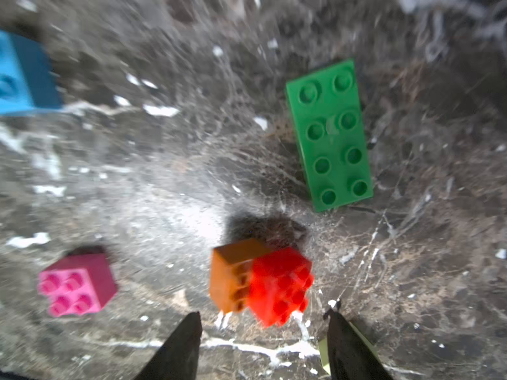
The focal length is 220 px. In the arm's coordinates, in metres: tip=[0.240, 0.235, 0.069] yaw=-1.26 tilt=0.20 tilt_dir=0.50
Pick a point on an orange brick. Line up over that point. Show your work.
Orange brick: at (233, 257)
Going straight down, the gripper lands at: (264, 295)
Offset right in the picture ≈ -0.018 m
Offset up in the picture ≈ 0.012 m
Picture right, in the arm's axes = (cos(yaw), sin(yaw)) = (cos(-1.26), sin(-1.26)) = (0.306, -0.952)
Picture up, in the arm's axes = (-sin(yaw), cos(yaw)) = (0.952, 0.306)
Move = offset right * picture right + offset up * picture up = -0.018 * (0.306, -0.952) + 0.012 * (0.952, 0.306) = (0.006, 0.021) m
Target = tip + move = (0.240, 0.235) + (0.006, 0.021) = (0.246, 0.256) m
Distance to move = sqrt(0.006^2 + 0.021^2) = 0.022 m
Lined up to begin with (within 0.02 m)? 0.022 >= 0.02, so no
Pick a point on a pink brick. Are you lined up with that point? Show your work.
Pink brick: at (78, 286)
Going straight down, the gripper lands at: (264, 295)
Offset right in the picture ≈ -0.120 m
Offset up in the picture ≈ -0.013 m, after correcting for the viewing angle (in raw pixels, the point is above the landing spot)
Picture right, in the arm's axes = (cos(yaw), sin(yaw)) = (cos(-1.26), sin(-1.26)) = (0.306, -0.952)
Picture up, in the arm's axes = (-sin(yaw), cos(yaw)) = (0.952, 0.306)
Move = offset right * picture right + offset up * picture up = -0.120 * (0.306, -0.952) + (-0.013) * (0.952, 0.306) = (-0.049, 0.110) m
Target = tip + move = (0.240, 0.235) + (-0.049, 0.110) = (0.191, 0.345) m
Distance to move = sqrt((-0.049)^2 + 0.110^2) = 0.120 m
Lined up (within 0.02 m)? 0.120 >= 0.02, so no
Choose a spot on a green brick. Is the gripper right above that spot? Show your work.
Green brick: at (323, 97)
Going straight down, the gripper lands at: (264, 295)
Offset right in the picture ≈ 0.027 m
Offset up in the picture ≈ 0.090 m
Picture right, in the arm's axes = (cos(yaw), sin(yaw)) = (cos(-1.26), sin(-1.26)) = (0.306, -0.952)
Picture up, in the arm's axes = (-sin(yaw), cos(yaw)) = (0.952, 0.306)
Move = offset right * picture right + offset up * picture up = 0.027 * (0.306, -0.952) + 0.090 * (0.952, 0.306) = (0.094, 0.002) m
Target = tip + move = (0.240, 0.235) + (0.094, 0.002) = (0.334, 0.237) m
Distance to move = sqrt(0.094^2 + 0.002^2) = 0.094 m
Lined up (within 0.02 m)? 0.094 >= 0.02, so no
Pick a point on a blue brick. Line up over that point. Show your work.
Blue brick: at (6, 85)
Going straight down, the gripper lands at: (264, 295)
Offset right in the picture ≈ -0.127 m
Offset up in the picture ≈ 0.095 m
Picture right, in the arm's axes = (cos(yaw), sin(yaw)) = (cos(-1.26), sin(-1.26)) = (0.306, -0.952)
Picture up, in the arm's axes = (-sin(yaw), cos(yaw)) = (0.952, 0.306)
Move = offset right * picture right + offset up * picture up = -0.127 * (0.306, -0.952) + 0.095 * (0.952, 0.306) = (0.052, 0.150) m
Target = tip + move = (0.240, 0.235) + (0.052, 0.150) = (0.292, 0.385) m
Distance to move = sqrt(0.052^2 + 0.150^2) = 0.159 m
Lined up to begin with (within 0.02 m)? 0.159 >= 0.02, so no
